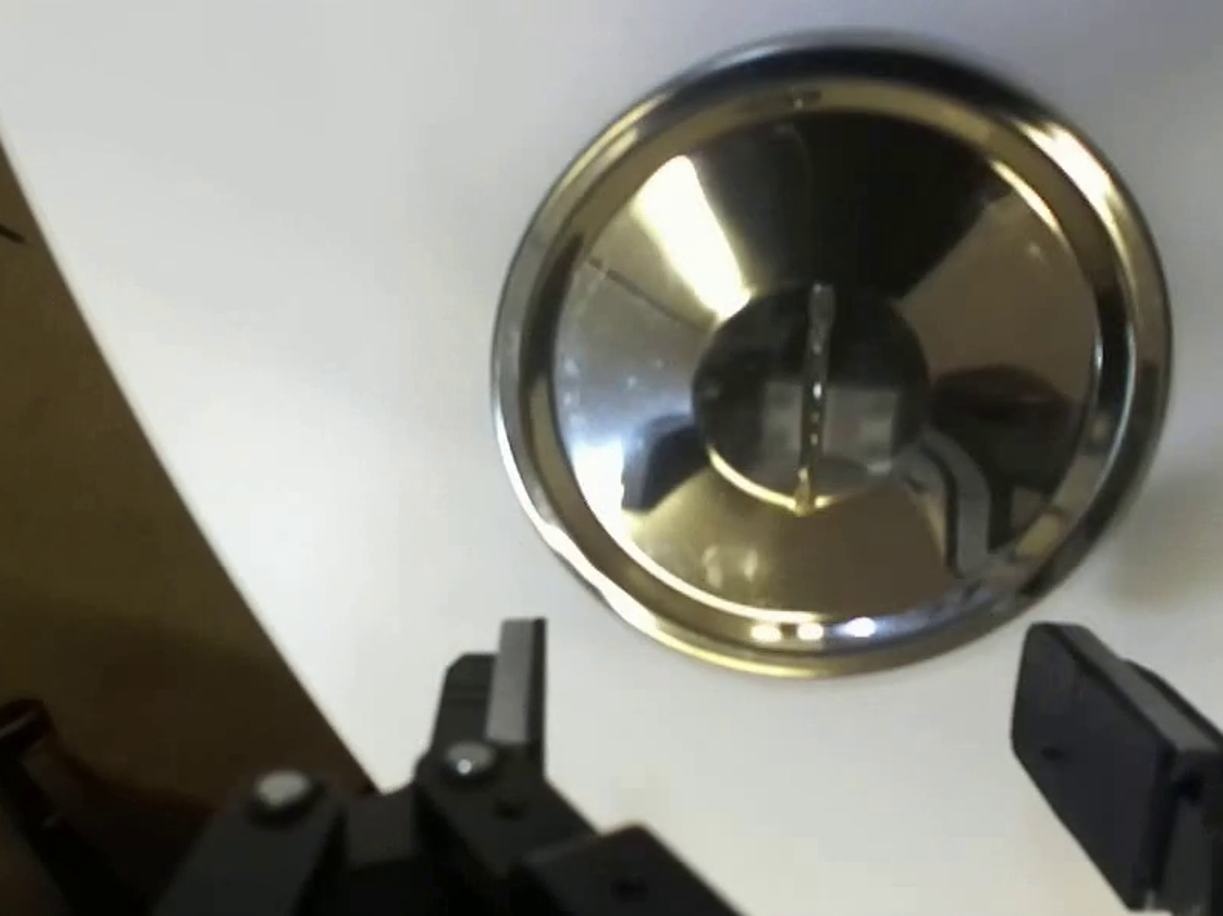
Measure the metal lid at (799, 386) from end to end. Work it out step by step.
True span ~ 10.0 cm
Opposite edges: (599, 593), (1059, 121)
Span in the image = sqrt((1059 - 599)**2 + (593 - 121)**2) = 659 px
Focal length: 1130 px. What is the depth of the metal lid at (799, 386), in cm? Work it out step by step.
Depth = focal length * true span / span in the image = 1130 * 10.0 / 659 = 17.1 cm
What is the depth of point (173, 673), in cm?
123.4
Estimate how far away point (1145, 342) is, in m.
0.166
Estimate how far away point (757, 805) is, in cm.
21.6
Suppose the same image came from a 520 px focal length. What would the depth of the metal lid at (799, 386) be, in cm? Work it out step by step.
Depth = focal length * true span / span in the image = 520 * 10.0 / 659 = 7.9 cm
